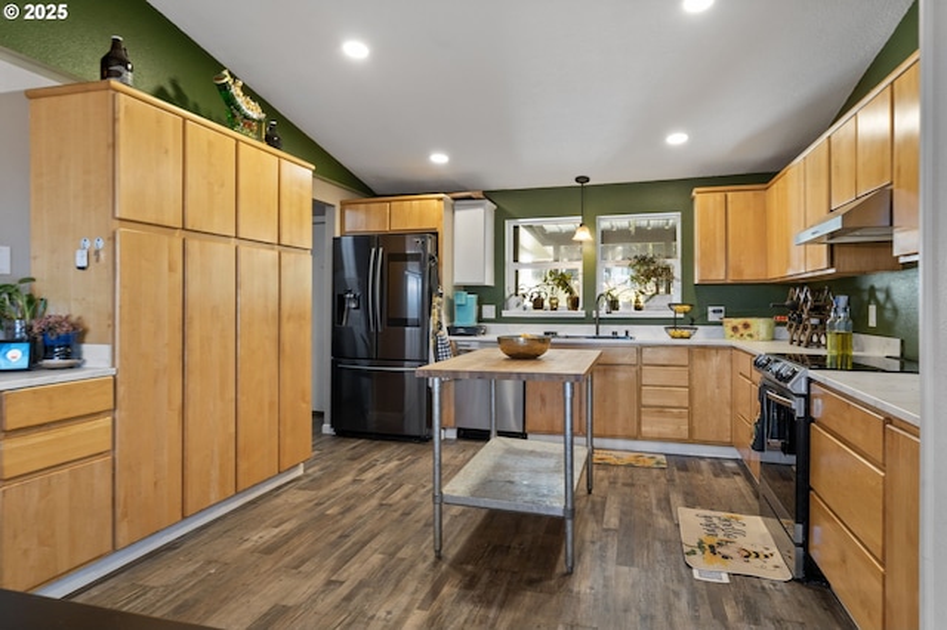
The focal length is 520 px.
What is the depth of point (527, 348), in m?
2.756
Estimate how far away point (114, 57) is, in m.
2.412
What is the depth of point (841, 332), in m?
2.504
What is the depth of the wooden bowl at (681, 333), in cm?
452.7
